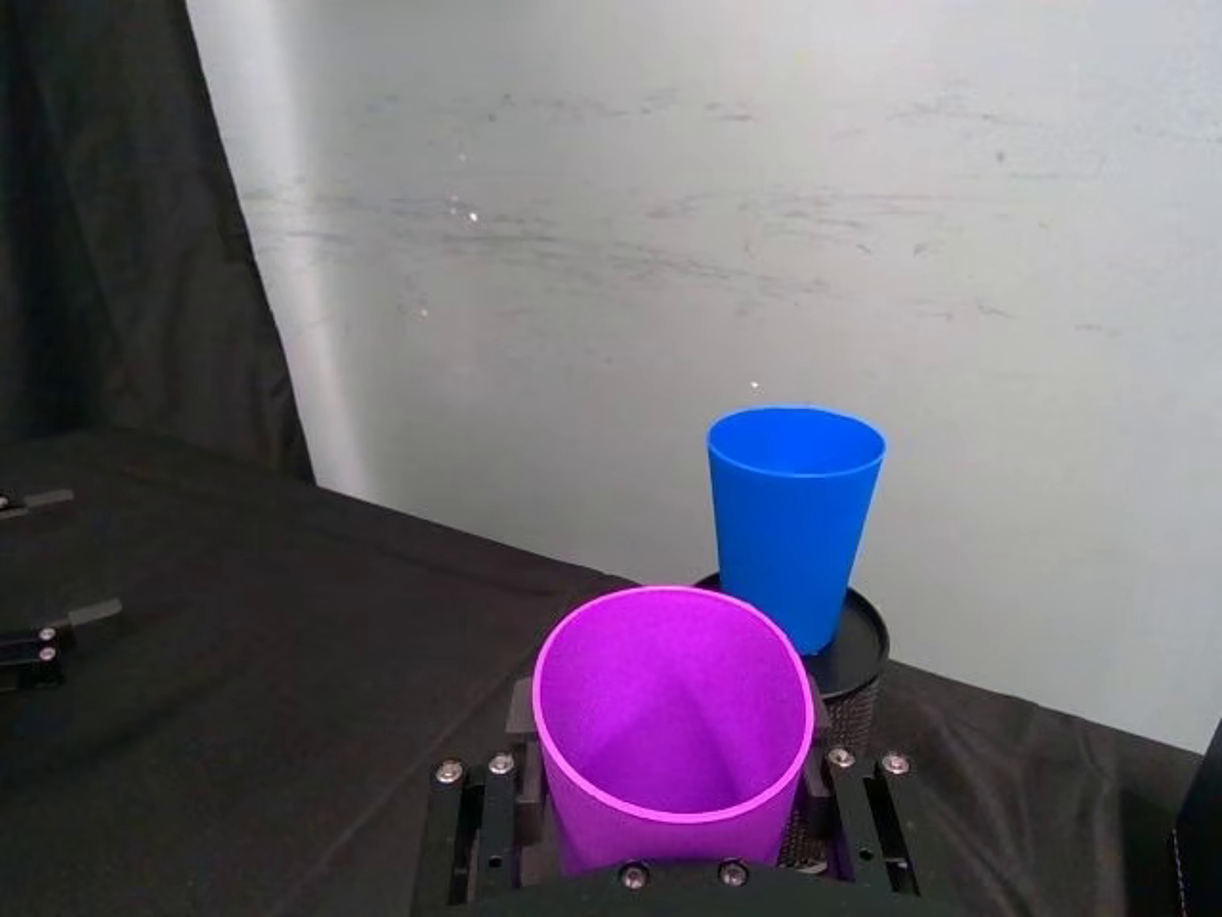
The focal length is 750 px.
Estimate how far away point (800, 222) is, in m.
0.645
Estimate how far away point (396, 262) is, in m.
0.882
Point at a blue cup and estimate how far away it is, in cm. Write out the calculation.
Location: (791, 518)
Edges: (712, 502), (859, 544)
Size in pixels = √((859 − 712)² + (544 − 502)²) = 153 px
Actual size ≈ 5.4 cm
Depth = focal length × actual size / size in pixels = 750 × 5.4 / 153 = 26.5 cm
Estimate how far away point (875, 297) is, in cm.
63.9
